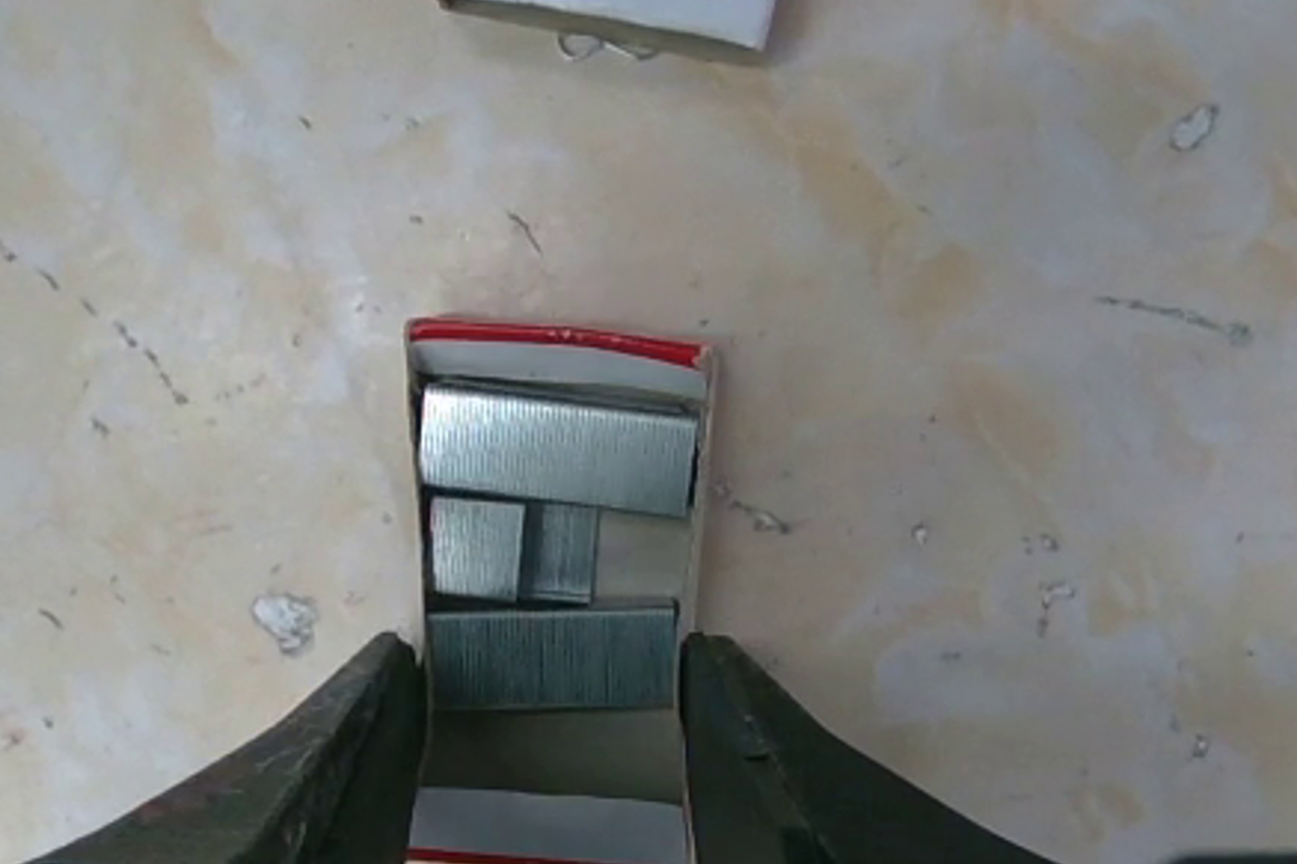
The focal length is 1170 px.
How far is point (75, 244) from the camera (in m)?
0.151
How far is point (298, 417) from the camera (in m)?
0.153
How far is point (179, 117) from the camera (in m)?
0.147
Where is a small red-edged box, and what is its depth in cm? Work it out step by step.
Location: (538, 788)
Edges: (424, 591), (694, 604)
Size in pixels = √((694 - 424)² + (604 - 591)²) = 270 px
True size ≈ 3.4 cm
Depth = focal length · true size / size in pixels = 1170 · 3.4 / 270 = 14.7 cm
